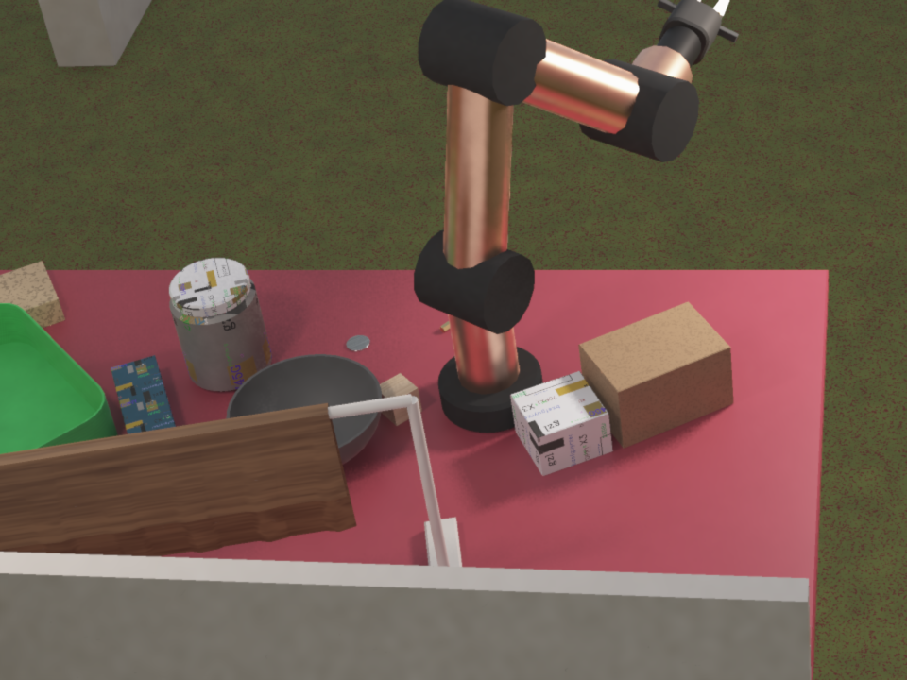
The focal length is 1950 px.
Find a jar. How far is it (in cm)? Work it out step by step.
Pixel: (219, 324)
Edge pixels: (202, 261), (238, 387)
Apparent size = √((238 - 202)² + (387 - 261)²) = 131 px
Physical size ≈ 13.5 cm
Distance from the camera = focal length × physical size / apparent size = 1950 × 13.5 / 131 = 201.0 cm
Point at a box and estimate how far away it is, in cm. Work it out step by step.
Pixel: (658, 373)
Edge pixels: (598, 397), (727, 345)
Apparent size = √((727 - 598)² + (397 - 345)²) = 139 px
Physical size ≈ 13.3 cm
Distance from the camera = focal length × physical size / apparent size = 1950 × 13.3 / 139 = 186.6 cm
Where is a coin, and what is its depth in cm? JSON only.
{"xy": [358, 343], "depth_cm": 205.0}
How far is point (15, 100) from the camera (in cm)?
403.8
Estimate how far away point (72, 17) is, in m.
4.027
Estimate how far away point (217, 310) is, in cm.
195.2
